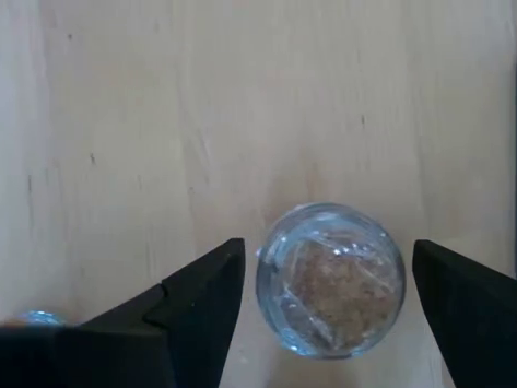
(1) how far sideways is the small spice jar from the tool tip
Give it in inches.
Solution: Left 0.1 inches
